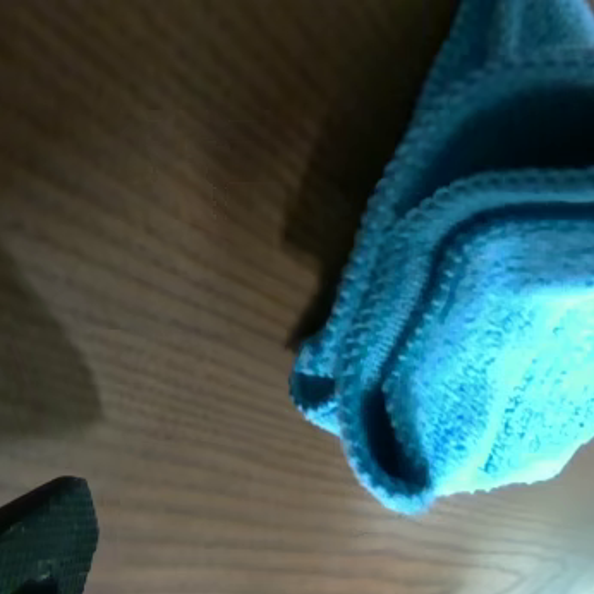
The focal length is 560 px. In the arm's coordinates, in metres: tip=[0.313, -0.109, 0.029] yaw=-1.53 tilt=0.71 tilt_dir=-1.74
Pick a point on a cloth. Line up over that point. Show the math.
Cloth: at (548, 263)
Spot straight below the gripper: (210, 372)
Error right in the image ≈ 0.049 m
Error up in the image ≈ 0.031 m
Image right, in the arm's axes = (cos(yaw), sin(yaw)) = (cos(-1.53), sin(-1.53)) = (0.041, -0.999)
Image up, in the arm's axes = (-sin(yaw), cos(yaw)) = (0.999, 0.041)
Move = error right × image right + error up × image up = 0.049 × (0.041, -0.999) + 0.031 × (0.999, 0.041) = (0.033, -0.048) m
Target = tip + move = (0.313, -0.109) + (0.033, -0.048) = (0.346, -0.157) m
Distance to move = √(0.033² + (-0.048)²) = 0.058 m
Lined up already (within 0.02 m)? 0.058 ≥ 0.02, so no
